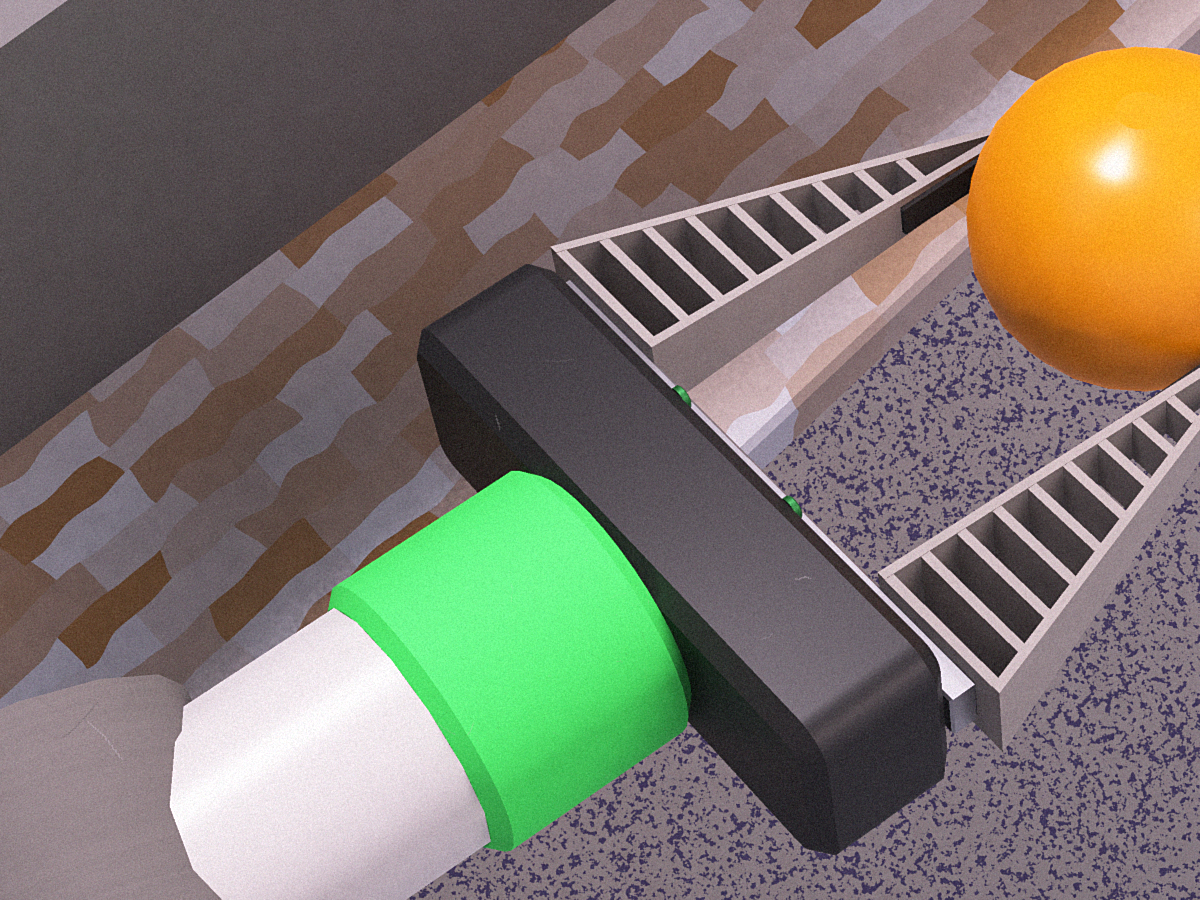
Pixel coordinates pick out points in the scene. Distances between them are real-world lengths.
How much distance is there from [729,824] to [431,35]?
73.1 centimetres

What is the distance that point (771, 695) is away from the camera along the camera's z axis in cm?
57.9

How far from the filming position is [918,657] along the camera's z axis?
58.1cm

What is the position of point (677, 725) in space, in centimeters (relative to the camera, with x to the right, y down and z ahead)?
(1.4, 5.0, 61.0)

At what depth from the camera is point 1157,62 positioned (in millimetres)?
638

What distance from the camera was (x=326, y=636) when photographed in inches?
23.46

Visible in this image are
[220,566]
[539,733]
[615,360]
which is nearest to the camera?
[539,733]

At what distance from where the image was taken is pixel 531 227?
0.769 meters

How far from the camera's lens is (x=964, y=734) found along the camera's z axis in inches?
55.96

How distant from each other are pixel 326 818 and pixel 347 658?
0.097 ft

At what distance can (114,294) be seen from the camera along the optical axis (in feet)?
2.368

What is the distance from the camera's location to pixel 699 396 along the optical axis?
29.79 inches

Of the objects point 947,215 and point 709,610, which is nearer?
point 709,610

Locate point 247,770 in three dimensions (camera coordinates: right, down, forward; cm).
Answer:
(-6.1, 5.6, 57.8)

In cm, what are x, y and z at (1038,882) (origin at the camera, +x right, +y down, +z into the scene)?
(18.4, 18.2, 140.2)

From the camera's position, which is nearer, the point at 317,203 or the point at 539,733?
the point at 539,733

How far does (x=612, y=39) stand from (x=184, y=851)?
0.279 metres

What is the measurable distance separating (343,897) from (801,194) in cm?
17.8

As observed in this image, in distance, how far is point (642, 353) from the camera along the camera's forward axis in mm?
648

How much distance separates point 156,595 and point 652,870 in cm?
68.7

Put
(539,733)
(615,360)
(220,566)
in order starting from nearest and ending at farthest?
(539,733) → (615,360) → (220,566)

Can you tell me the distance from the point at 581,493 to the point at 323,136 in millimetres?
154
